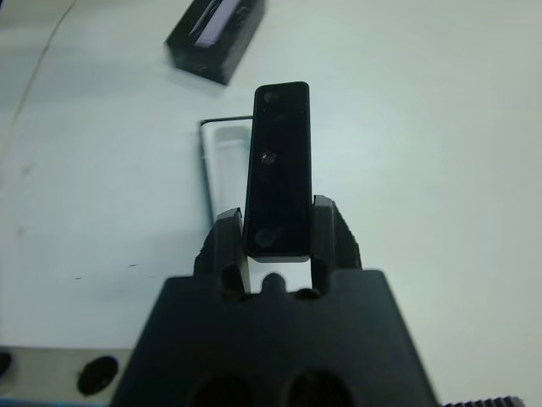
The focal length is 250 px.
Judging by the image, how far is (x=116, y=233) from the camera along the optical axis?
0.603 feet

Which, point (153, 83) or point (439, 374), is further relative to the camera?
point (153, 83)

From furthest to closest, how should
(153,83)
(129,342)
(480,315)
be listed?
(153,83), (480,315), (129,342)

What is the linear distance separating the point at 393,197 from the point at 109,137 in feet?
0.78

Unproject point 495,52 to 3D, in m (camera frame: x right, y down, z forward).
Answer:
(0.241, -0.185, 0.271)

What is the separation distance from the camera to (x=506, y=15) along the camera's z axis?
29.3cm

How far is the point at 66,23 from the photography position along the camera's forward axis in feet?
0.76

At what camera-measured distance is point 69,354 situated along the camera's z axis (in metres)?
0.16

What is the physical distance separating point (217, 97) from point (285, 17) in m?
0.12

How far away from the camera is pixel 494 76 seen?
0.26m

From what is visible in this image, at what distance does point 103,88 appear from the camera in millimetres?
215

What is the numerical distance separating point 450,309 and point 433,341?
1.08 inches

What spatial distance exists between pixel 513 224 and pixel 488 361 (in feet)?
0.38

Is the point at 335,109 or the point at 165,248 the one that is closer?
the point at 165,248

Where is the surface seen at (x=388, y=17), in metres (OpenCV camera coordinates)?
(0.118, -0.219, 0.271)

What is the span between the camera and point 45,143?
0.20 m

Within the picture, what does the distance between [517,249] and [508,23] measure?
0.942 ft

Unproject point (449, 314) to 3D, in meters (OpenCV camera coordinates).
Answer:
(0.128, 0.073, 0.188)

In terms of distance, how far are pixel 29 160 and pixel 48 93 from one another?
0.06 meters

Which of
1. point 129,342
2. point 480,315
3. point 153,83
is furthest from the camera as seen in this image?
point 153,83

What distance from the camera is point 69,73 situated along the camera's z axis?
0.710 ft

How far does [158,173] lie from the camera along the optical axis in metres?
0.20

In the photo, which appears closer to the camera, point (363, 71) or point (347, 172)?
point (347, 172)
